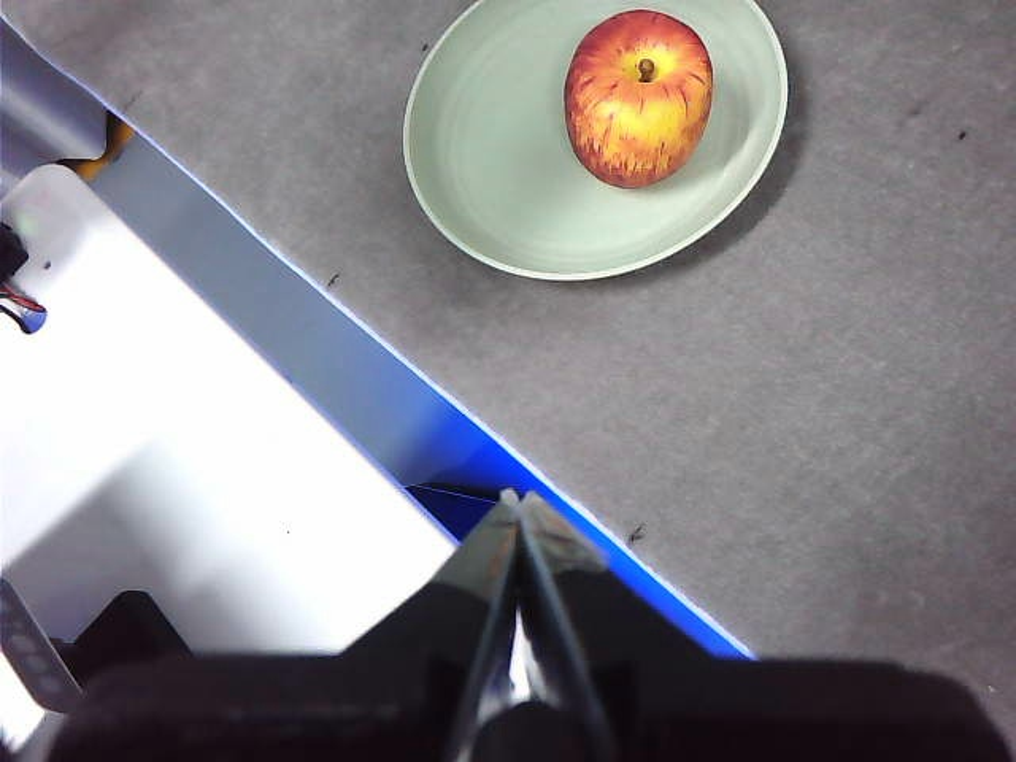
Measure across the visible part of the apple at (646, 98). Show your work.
Physical span ≈ 6.6 cm
Edges: (565, 98), (710, 98)
Span in pixels = 710 − 565 = 145 px
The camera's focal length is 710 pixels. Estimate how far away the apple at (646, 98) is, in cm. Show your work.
Distance = focal length × physical span / span in pixels = 710 × 6.6 / 145 = 32.3 cm
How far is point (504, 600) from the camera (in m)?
0.102
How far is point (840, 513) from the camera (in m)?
0.311
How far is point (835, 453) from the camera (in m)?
0.319
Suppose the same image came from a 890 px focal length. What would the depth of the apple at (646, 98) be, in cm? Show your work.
Distance = focal length × physical span / span in pixels = 890 × 6.6 / 145 = 40.5 cm
